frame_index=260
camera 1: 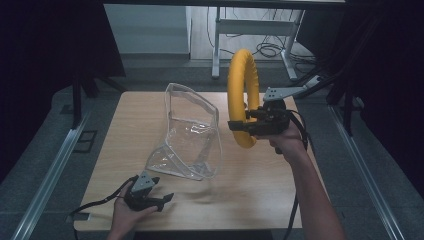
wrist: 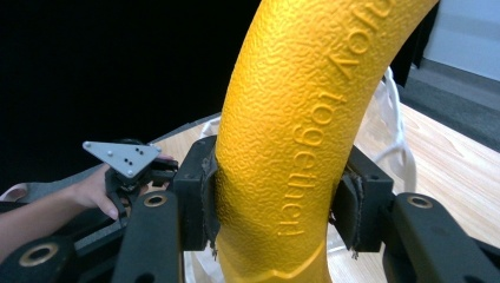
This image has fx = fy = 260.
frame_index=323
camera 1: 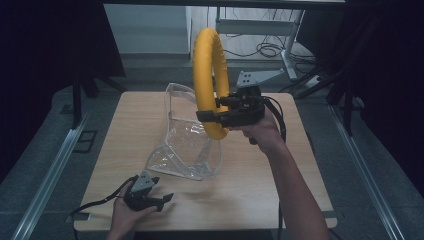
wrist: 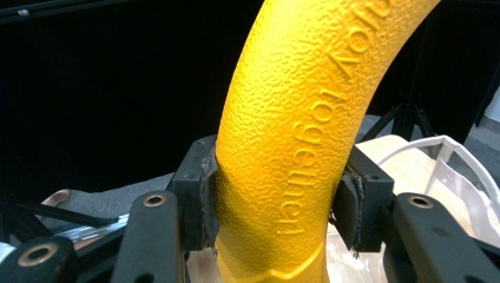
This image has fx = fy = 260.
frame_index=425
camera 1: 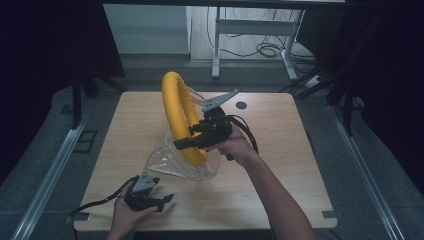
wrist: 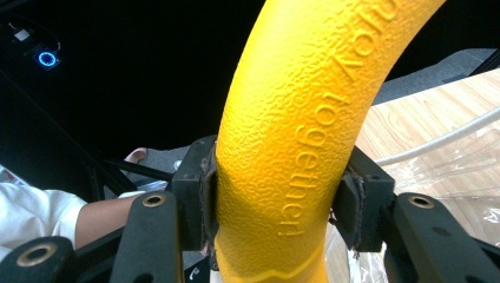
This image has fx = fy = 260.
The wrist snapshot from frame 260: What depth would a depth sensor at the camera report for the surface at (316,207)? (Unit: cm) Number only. 7.6
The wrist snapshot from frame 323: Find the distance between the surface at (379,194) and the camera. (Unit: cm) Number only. 7.3
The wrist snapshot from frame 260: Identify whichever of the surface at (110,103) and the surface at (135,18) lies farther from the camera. surface at (110,103)
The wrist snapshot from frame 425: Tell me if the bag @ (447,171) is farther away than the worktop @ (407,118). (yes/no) no
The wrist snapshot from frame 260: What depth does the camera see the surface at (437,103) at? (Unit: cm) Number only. 145.5
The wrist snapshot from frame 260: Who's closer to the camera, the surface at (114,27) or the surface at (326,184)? surface at (326,184)
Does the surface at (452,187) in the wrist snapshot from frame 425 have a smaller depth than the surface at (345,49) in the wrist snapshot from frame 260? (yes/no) no
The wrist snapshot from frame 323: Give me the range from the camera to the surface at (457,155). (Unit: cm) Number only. 32.2
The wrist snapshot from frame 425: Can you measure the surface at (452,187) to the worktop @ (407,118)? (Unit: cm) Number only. 15.5
